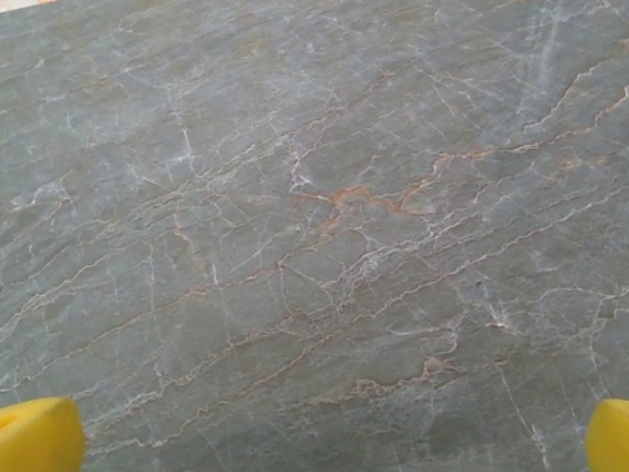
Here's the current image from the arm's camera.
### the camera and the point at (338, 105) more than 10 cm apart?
yes

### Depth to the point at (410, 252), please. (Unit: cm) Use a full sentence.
The distance between the lens and the point at (410, 252) is 19.2 cm.

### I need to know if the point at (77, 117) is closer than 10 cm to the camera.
no

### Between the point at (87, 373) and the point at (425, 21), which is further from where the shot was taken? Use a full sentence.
Between the point at (425, 21) and the point at (87, 373), the object deeper in the scene is the point at (425, 21).

